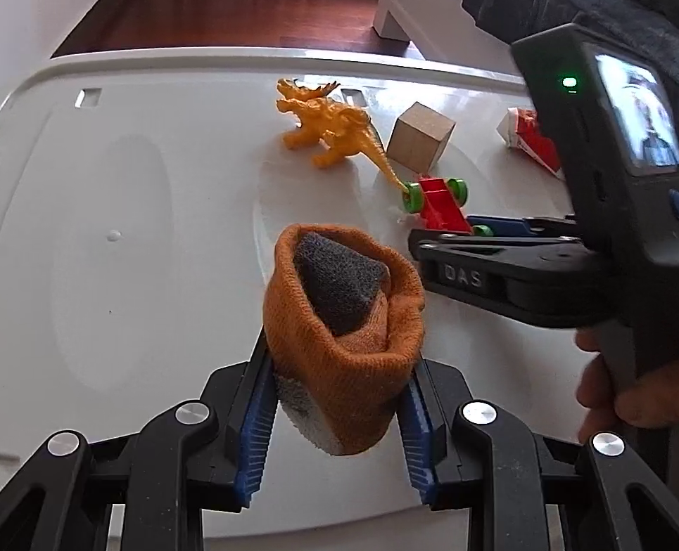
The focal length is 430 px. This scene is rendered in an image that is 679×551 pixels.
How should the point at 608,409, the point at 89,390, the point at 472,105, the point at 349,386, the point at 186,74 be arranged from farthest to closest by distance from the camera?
the point at 472,105
the point at 186,74
the point at 89,390
the point at 608,409
the point at 349,386

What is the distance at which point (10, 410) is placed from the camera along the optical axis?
0.147 m

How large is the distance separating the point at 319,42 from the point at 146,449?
138.1cm

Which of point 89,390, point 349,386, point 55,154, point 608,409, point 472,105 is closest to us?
point 349,386

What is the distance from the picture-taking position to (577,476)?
6.8 centimetres

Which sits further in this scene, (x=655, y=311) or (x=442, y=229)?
(x=442, y=229)

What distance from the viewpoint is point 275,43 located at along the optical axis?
1.171m

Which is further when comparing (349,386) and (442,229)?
(442,229)

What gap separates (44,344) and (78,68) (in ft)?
0.876

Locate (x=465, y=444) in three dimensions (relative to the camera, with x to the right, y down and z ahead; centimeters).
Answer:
(2.4, 3.4, 7.8)

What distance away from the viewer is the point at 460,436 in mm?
79

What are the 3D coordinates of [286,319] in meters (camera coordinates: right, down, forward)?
(-0.012, 0.010, 0.095)

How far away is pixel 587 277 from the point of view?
113mm

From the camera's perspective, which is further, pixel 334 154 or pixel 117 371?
pixel 334 154

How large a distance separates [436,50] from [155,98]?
0.867 meters

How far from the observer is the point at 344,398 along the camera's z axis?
0.094 meters

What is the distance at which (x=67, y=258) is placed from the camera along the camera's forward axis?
20.1cm

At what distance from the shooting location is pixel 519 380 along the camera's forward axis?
21.4 centimetres

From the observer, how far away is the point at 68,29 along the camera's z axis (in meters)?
0.834

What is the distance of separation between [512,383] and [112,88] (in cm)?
35.7

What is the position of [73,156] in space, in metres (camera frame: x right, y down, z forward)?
(-0.180, -0.076, 0.244)

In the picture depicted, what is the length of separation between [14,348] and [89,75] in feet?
0.843

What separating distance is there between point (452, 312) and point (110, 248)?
0.191 m
